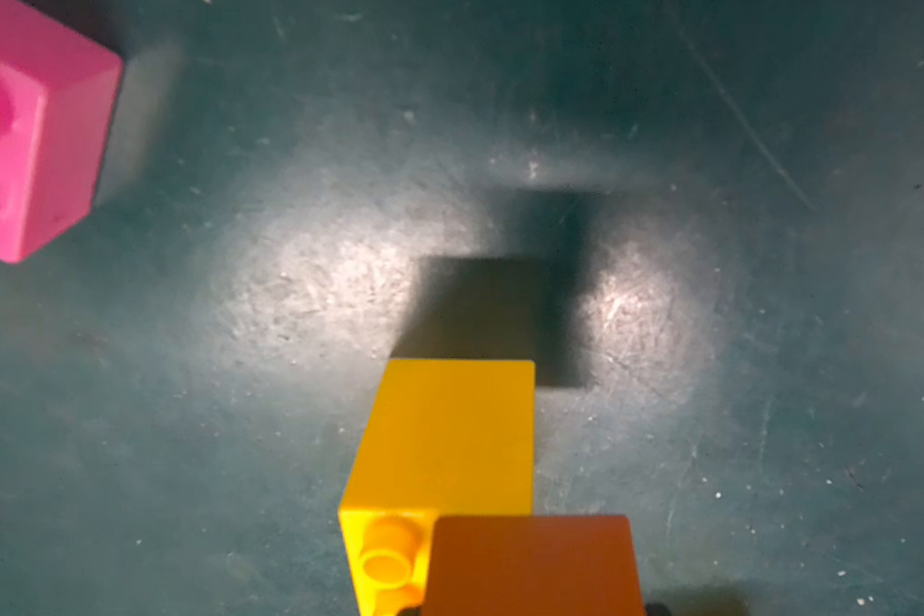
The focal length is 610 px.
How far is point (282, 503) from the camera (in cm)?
15.7
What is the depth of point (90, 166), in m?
0.11
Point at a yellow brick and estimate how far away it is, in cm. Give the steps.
Pixel: (444, 452)
Endpoints: (344, 498), (532, 501)
Span in the image = √((532 − 344)² + (501 − 498)²) = 188 px
Actual span ≈ 3.2 cm
Depth = focal length × actual span / span in the image = 610 × 3.2 / 188 = 10.4 cm
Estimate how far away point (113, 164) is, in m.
0.11
